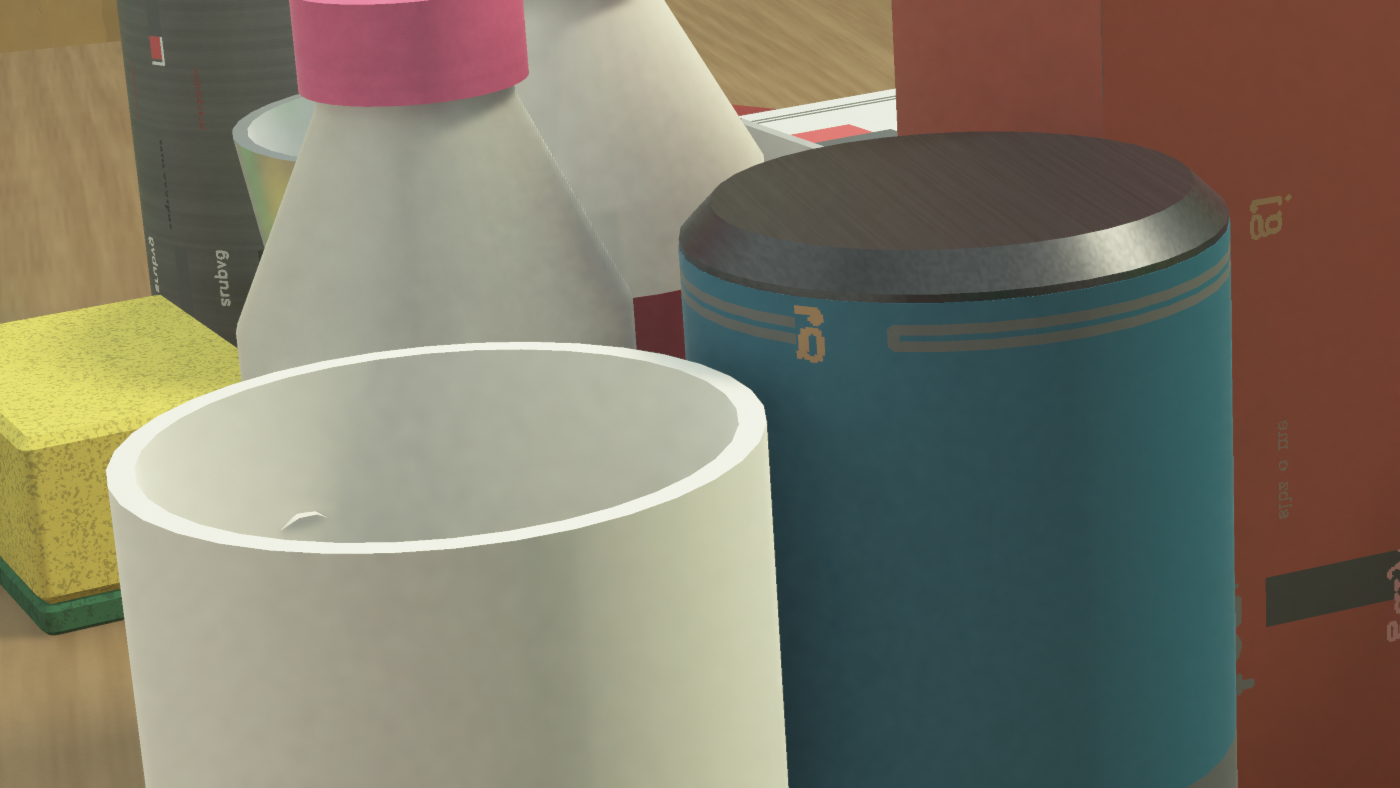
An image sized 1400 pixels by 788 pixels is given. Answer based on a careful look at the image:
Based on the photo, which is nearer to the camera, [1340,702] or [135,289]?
[1340,702]

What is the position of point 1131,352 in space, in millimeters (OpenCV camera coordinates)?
(49, -5, 356)

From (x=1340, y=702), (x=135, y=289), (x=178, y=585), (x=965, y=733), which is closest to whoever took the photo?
(x=178, y=585)

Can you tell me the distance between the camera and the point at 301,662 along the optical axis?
315 millimetres

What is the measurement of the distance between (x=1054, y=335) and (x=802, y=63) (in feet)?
2.344

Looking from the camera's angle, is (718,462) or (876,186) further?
(876,186)

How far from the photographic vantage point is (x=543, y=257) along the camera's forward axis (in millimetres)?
403

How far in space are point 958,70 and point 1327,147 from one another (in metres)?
0.055

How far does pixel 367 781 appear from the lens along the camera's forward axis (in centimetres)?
31.7

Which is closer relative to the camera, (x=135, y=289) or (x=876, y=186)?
(x=876, y=186)

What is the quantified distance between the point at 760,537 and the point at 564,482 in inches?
1.85

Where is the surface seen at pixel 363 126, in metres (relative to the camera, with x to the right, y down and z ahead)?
(-0.043, -0.034, 0.400)

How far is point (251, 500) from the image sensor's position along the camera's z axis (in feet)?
1.207

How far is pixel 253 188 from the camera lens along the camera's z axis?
0.614 meters

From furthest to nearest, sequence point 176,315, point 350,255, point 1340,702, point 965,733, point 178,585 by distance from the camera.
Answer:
point 176,315 > point 1340,702 > point 350,255 > point 965,733 > point 178,585

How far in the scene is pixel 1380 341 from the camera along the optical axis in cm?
43.2

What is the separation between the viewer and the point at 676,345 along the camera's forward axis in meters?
0.483

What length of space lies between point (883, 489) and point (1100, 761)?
4.3 cm

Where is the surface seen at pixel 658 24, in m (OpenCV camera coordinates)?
(-0.006, -0.057, 0.486)

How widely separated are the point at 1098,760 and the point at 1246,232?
8.6 centimetres

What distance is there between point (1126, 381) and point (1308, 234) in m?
0.077

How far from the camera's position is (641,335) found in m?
0.480

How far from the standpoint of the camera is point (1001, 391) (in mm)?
352
